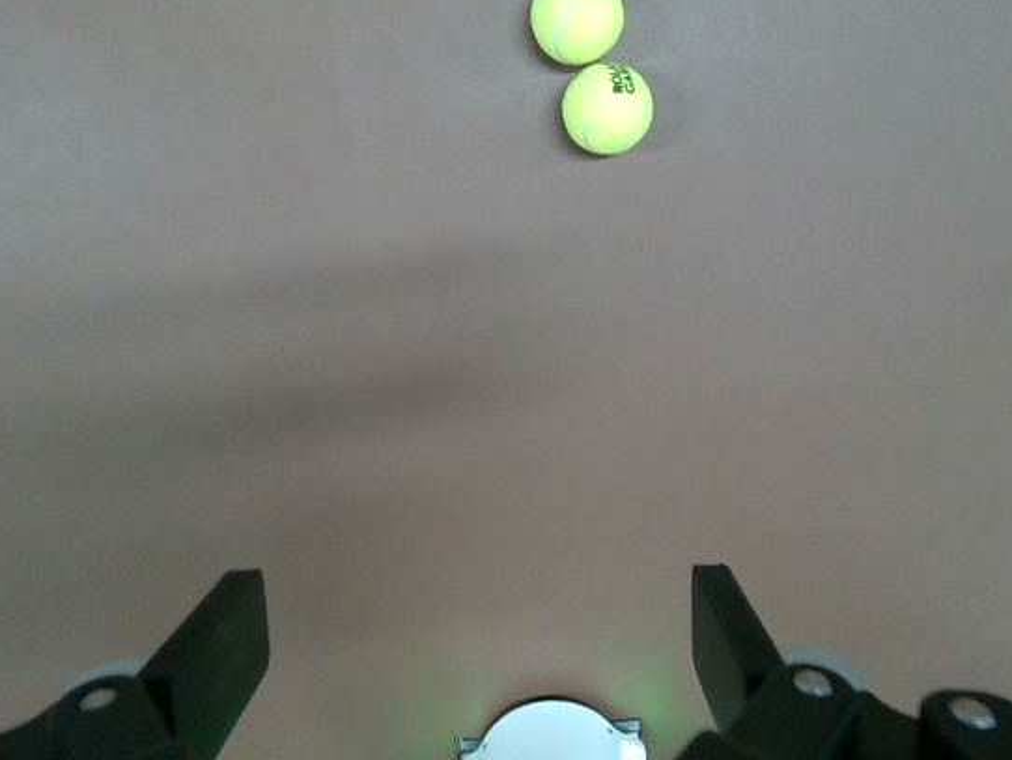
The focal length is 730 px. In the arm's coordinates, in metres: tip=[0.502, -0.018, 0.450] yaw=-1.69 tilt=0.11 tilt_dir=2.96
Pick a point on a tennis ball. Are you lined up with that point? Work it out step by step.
Tennis ball: at (574, 4)
Spot straight below the gripper: (512, 262)
Gap right in the image ≈ 0.048 m
Gap up in the image ≈ 0.191 m
Image right, in the arm's axes = (cos(yaw), sin(yaw)) = (cos(-1.69), sin(-1.69)) = (-0.119, -0.993)
Image up, in the arm's axes = (-sin(yaw), cos(yaw)) = (0.993, -0.119)
Move = gap right * image right + gap up * image up = 0.048 * (-0.119, -0.993) + 0.191 * (0.993, -0.119) = (0.184, -0.070) m
Goal = tip + move = (0.502, -0.018) + (0.184, -0.070) = (0.686, -0.088) m
Length of the move = sqrt(0.184^2 + (-0.070)^2) = 0.197 m
Lined up (within 0.02 m)? 0.197 >= 0.02, so no
